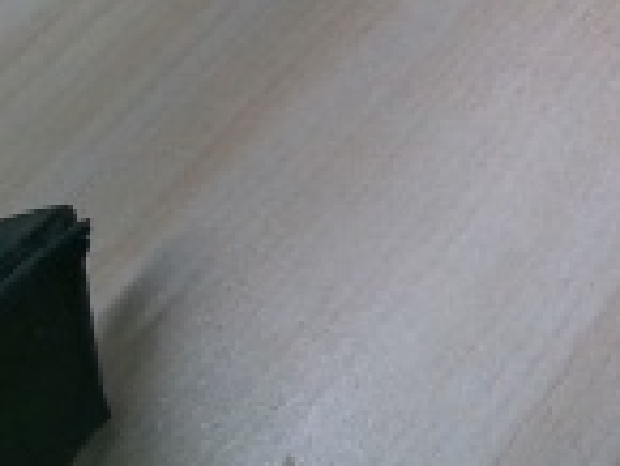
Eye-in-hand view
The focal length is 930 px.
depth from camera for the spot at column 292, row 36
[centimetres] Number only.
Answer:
11.8
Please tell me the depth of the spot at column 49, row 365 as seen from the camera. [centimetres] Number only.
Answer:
8.3
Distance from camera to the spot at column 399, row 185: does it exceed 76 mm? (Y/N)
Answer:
Y
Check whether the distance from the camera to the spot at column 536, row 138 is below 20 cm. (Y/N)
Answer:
Y
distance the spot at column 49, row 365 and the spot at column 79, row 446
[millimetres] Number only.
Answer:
16
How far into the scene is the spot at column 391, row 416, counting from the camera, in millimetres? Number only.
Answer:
98
